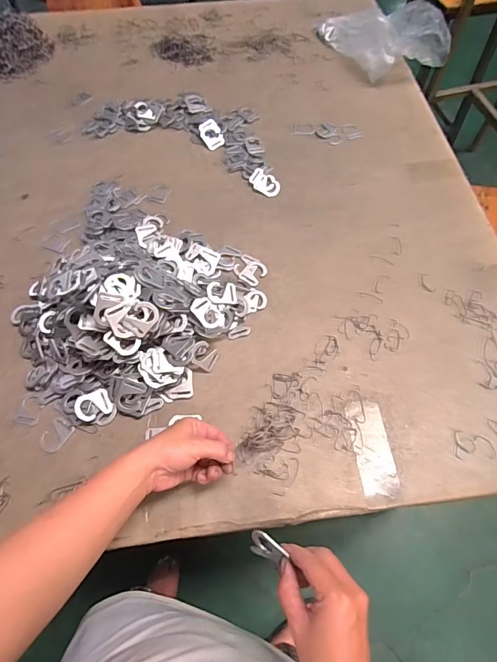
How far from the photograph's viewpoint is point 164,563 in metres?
1.069

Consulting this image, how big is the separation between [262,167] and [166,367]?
1.424 feet

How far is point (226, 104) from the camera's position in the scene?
0.821 metres

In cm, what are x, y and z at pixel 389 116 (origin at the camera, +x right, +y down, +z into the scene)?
(28.8, -43.9, 80.8)

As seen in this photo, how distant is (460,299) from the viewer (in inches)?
24.17

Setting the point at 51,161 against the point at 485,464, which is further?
the point at 51,161

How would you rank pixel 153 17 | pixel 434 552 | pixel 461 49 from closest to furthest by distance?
1. pixel 153 17
2. pixel 434 552
3. pixel 461 49

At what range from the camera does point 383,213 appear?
2.241ft

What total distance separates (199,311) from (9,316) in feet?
1.015

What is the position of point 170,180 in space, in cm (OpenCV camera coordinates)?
(-14.5, -28.2, 74.0)

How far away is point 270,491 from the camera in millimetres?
490

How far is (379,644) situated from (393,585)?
142 mm

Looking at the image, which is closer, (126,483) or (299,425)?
(126,483)

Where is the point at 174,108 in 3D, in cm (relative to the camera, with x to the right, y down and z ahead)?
(-15.2, -45.5, 80.9)

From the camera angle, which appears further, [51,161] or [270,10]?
[270,10]

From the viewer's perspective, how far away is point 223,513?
482mm

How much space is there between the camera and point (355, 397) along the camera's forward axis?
21.45 inches

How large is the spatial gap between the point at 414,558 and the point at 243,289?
0.985 m

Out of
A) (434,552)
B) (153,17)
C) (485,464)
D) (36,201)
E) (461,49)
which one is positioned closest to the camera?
(485,464)

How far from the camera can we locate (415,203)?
69.0 centimetres

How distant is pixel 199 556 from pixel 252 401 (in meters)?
0.748

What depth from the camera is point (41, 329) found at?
555mm

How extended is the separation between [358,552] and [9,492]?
100.4 cm
